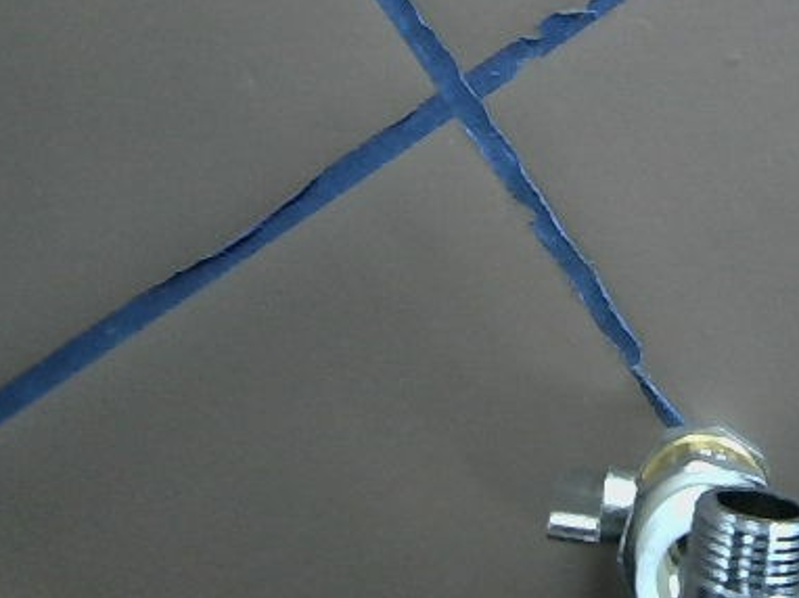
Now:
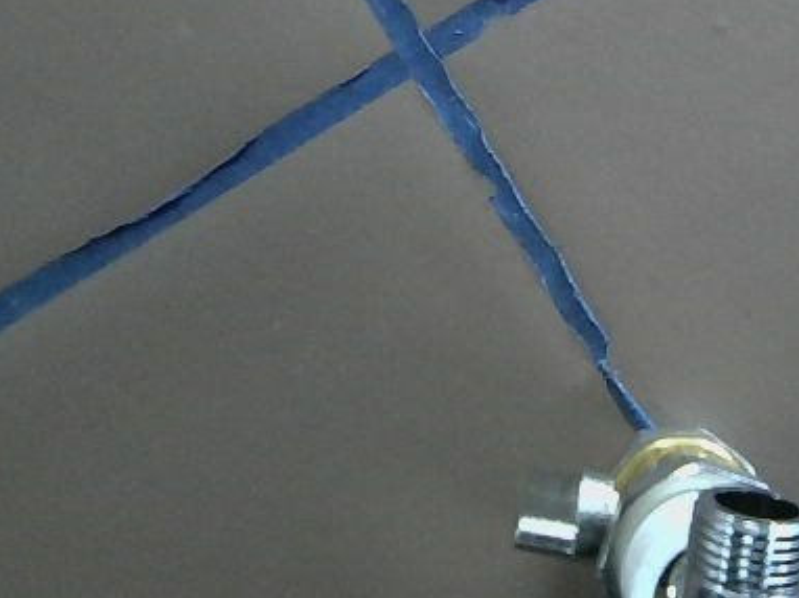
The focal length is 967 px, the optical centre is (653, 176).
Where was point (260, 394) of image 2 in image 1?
[333, 405]
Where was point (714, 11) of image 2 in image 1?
[726, 45]
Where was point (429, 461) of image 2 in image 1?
[486, 459]
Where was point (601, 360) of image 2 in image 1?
[635, 365]
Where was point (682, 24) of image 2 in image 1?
[698, 58]
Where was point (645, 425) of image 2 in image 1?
[676, 421]
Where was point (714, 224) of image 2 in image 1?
[732, 240]
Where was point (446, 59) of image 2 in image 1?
[485, 99]
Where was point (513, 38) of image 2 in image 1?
[545, 77]
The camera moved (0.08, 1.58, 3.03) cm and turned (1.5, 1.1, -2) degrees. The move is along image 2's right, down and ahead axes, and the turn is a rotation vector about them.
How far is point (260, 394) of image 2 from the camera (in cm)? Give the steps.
Same point in image 1: (333, 405)
Lens distortion: small
With the camera's turn undone = (333, 405) rotated by (-1.5, -1.1, 2) degrees = (302, 422)
Parallax in x = 302 - 260 = 42 px
Pixels from centre = 302 - 653 = -351 px
Depth = (focal length * move right - pixels from centre * move ahead) / parallax = (967 * 0.08 - (-351) * 3.03) / 42 = (77.36 - (-1063.53)) / 42 = 1140.89 / 42 = 27.2 cm
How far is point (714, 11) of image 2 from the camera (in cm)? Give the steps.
Same point in image 1: (726, 45)
Lens distortion: small
With the camera's turn undone = (726, 45) rotated by (-1.5, -1.1, 2) degrees = (711, 73)
Parallax in y = 73 - 11 = 62 px
Pixels from centre = 73 - 176 = -103 px
Depth = (focal length * move down - pixels from centre * move ahead) / parallax = (967 * 1.58 - (-103) * 3.03) / 62 = (1527.86 - (-312.09)) / 62 = 1839.95 / 62 = 29.7 cm
